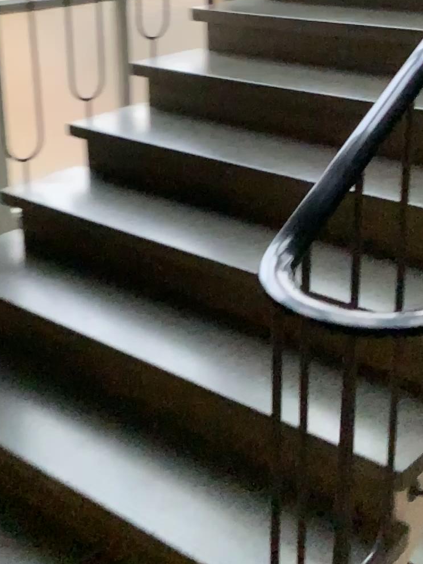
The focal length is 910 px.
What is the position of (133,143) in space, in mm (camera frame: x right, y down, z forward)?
(-248, -443, 2880)

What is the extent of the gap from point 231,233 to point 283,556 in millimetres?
995

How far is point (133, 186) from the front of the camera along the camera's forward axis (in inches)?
116

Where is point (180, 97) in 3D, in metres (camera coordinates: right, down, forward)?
(-0.10, -0.63, 3.08)

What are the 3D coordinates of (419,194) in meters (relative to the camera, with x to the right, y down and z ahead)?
(0.46, -0.20, 2.06)

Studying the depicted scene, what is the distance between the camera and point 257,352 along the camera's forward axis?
223 cm

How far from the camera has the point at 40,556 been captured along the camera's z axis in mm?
2047

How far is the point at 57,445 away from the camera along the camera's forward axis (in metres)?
2.17

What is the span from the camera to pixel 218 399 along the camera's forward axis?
206cm

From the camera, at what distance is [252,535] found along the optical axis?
6.10ft

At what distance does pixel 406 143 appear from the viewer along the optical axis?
2.21m

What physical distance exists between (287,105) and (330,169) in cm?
163

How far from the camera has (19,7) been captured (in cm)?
324

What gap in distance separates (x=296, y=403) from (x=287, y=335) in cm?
51

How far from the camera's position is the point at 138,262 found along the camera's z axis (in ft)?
8.58
